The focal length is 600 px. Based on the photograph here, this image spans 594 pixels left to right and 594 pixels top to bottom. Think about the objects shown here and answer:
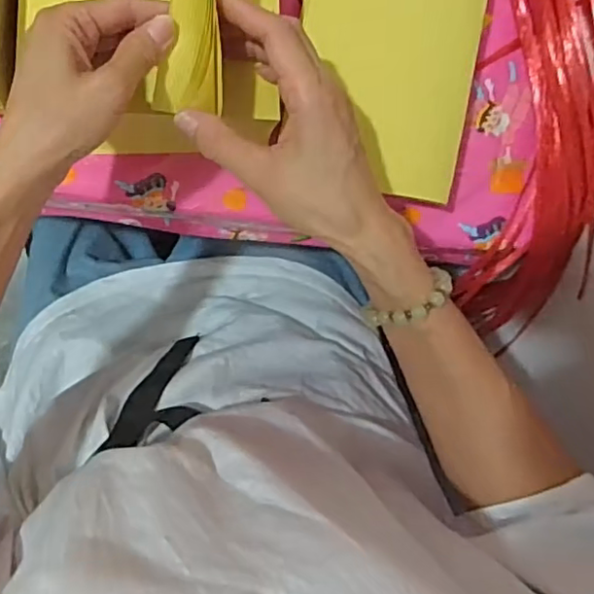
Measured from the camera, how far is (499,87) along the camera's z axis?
457 mm

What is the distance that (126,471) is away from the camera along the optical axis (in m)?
0.321

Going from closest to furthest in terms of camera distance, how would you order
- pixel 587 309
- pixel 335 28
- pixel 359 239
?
pixel 359 239, pixel 335 28, pixel 587 309

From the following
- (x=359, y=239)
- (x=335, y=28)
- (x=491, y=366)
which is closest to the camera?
(x=359, y=239)

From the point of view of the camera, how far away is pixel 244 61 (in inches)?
13.53

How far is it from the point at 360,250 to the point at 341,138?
60 mm

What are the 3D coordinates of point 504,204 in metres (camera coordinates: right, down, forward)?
(0.141, -0.073, 0.464)

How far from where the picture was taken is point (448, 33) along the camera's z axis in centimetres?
40.2

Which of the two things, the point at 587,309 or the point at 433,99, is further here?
the point at 587,309

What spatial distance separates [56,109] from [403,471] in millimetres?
338

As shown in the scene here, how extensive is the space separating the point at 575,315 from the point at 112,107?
0.385 metres

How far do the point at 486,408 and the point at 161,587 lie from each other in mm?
197

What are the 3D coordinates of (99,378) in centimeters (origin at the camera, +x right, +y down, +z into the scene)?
(-17.1, 6.6, 50.1)

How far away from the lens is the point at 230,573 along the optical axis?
262mm

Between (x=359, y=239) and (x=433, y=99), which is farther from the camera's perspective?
(x=433, y=99)

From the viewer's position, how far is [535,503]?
0.389 metres

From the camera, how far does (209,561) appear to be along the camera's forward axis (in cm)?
26.7

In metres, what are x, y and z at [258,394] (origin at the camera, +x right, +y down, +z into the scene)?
(-0.036, 0.069, 0.478)

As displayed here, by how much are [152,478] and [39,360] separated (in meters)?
0.281

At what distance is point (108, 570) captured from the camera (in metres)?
0.253

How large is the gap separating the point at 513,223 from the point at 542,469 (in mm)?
168

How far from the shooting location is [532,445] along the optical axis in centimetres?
38.7
